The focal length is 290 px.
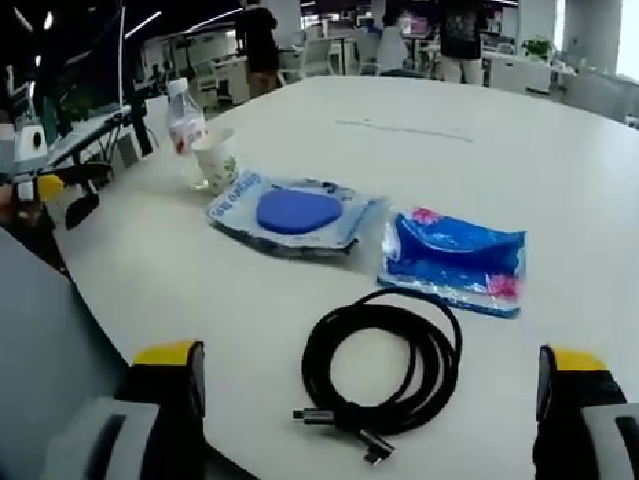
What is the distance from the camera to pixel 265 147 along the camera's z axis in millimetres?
536

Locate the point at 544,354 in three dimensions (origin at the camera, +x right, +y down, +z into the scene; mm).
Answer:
(77, 43, 74)

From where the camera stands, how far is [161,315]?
0.256 m

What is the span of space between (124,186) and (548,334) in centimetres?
74.0

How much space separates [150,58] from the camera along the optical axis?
3934 millimetres

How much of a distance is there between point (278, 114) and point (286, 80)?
2447 mm

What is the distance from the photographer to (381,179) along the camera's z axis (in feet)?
1.267

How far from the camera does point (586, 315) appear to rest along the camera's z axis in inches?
6.72

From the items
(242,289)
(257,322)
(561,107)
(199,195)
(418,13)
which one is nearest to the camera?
(257,322)

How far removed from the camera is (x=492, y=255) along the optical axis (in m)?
0.222

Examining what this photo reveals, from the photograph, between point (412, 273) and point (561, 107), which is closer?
point (412, 273)

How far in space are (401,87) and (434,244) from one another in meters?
0.805

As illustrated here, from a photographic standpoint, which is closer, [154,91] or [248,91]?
[248,91]

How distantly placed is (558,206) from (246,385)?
1.341 ft

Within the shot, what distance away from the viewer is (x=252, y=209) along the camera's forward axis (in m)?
0.363

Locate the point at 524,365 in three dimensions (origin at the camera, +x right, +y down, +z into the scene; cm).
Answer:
(14.6, 9.8, 16.2)

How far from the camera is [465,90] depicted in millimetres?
797

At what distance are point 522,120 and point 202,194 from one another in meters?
0.728

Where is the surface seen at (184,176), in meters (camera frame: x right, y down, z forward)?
(-0.257, -0.113, 0.498)

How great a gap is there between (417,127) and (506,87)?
2.672 m

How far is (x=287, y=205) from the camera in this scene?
343 millimetres

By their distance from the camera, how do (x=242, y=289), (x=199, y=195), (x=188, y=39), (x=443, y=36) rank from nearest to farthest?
(x=242, y=289) → (x=199, y=195) → (x=443, y=36) → (x=188, y=39)

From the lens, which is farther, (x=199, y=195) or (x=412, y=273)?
(x=199, y=195)
